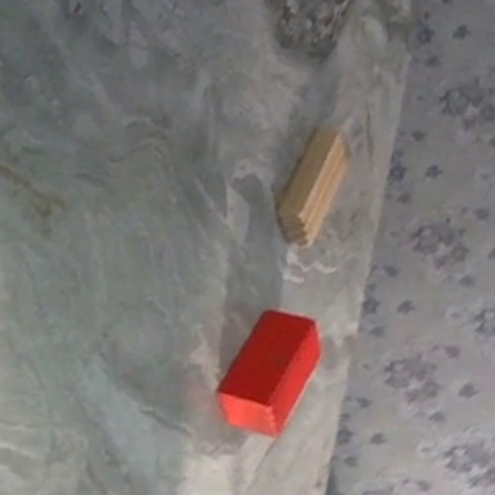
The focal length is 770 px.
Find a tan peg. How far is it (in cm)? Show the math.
Pixel: (312, 186)
Opposite edges: (288, 240), (337, 132)
Apparent span = √((337 - 288)² + (240 - 132)²) = 119 px
Physical span ≈ 6.6 cm
Depth = focal length · physical span / apparent span = 770 · 6.6 / 119 = 42.7 cm
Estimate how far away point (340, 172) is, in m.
0.44
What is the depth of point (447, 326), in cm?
63.7
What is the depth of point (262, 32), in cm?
34.6
